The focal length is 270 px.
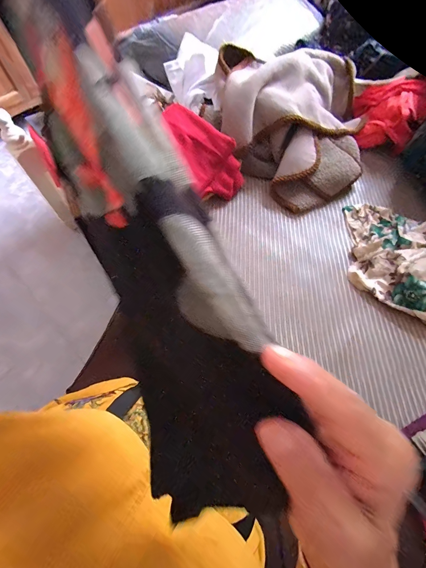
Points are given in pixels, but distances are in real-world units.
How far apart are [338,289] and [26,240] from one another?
4.029 ft

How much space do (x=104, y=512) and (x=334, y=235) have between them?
615mm

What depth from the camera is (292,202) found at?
0.63m

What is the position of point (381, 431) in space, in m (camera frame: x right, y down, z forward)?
(0.072, 0.063, 0.116)

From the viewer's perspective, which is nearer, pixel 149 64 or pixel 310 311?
pixel 310 311

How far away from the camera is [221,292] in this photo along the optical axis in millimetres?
124

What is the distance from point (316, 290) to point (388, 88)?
59.0 centimetres

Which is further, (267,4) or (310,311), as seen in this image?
(267,4)

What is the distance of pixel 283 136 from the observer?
63.6 centimetres

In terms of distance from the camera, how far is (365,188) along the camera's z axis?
677mm

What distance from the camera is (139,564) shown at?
184mm

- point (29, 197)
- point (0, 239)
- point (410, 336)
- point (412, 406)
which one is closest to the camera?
point (412, 406)

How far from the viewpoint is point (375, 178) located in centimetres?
68.4

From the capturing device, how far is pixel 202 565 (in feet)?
0.66

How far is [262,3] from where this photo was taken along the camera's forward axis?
2.731 ft

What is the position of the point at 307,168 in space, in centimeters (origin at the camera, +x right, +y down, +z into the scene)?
(21.5, -26.4, 61.9)

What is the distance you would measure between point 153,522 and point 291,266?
0.48 metres

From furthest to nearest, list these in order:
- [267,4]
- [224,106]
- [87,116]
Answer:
[267,4], [224,106], [87,116]

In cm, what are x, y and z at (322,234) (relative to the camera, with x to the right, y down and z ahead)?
(25.0, -11.3, 62.1)

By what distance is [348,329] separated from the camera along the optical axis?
20.41 inches

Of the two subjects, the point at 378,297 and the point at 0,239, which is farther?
the point at 0,239

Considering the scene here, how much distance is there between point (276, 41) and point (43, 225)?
44.22 inches

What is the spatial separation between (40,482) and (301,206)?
63.1cm
